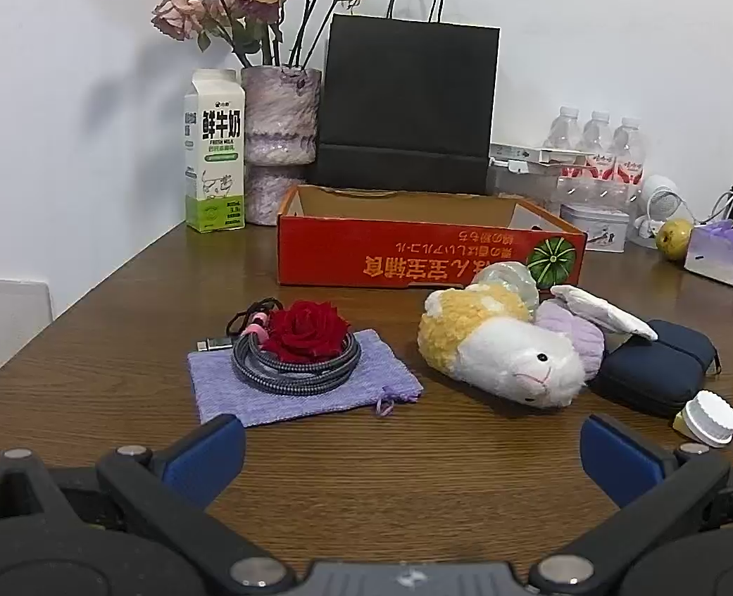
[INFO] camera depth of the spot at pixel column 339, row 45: 0.702 m
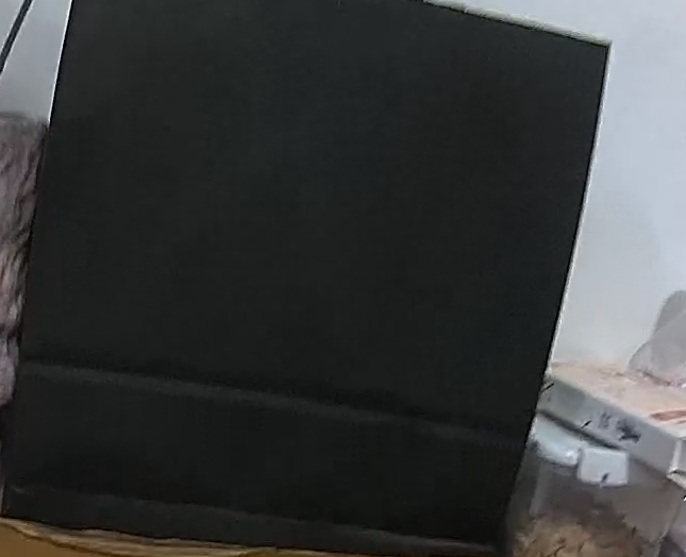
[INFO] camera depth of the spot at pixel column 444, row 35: 0.355 m
